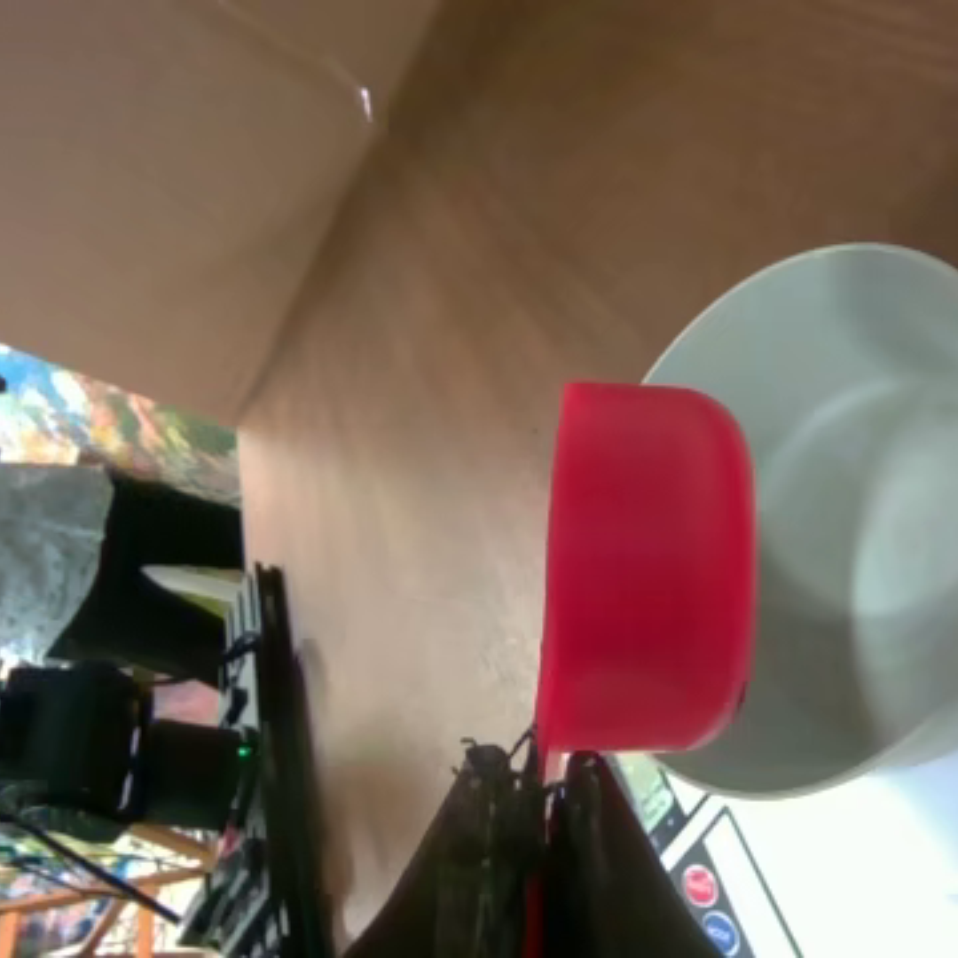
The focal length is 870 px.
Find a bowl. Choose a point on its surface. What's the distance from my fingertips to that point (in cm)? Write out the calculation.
Where the fingertips would meet: at (549, 794), depth ≈ 9.5 cm
Bowl: at (858, 355), depth ≈ 21.5 cm
Forward = object depth − fingertip depth = 21.5 − 9.5 = 12.0 cm
Right of the fingertips ≈ 7.7 cm
Down from the fingertips ≈ -6.5 cm
Total distance = √(forward² + right² + down²) = √(12.0² + 7.7² + (-6.5)²) = 15.7 cm
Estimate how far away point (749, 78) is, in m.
0.388
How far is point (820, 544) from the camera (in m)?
0.224
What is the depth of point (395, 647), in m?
0.498
